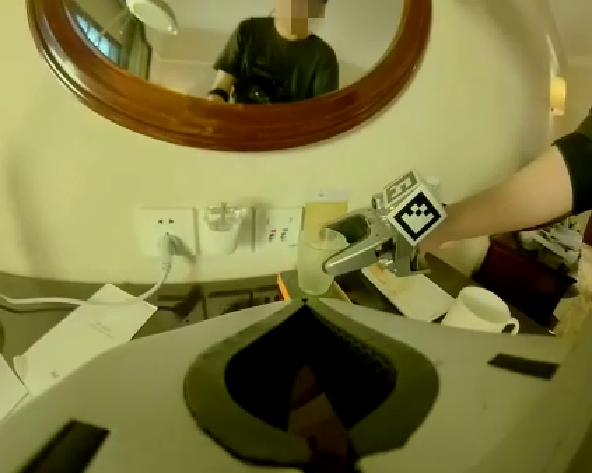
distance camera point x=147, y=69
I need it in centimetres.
20.3 centimetres
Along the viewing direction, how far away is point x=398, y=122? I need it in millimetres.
387 millimetres
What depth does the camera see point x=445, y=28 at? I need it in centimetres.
30.8 centimetres
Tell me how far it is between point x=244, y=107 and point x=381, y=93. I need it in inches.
10.0 inches
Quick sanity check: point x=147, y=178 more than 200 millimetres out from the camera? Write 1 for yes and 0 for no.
1
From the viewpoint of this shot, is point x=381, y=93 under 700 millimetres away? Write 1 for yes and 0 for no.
1
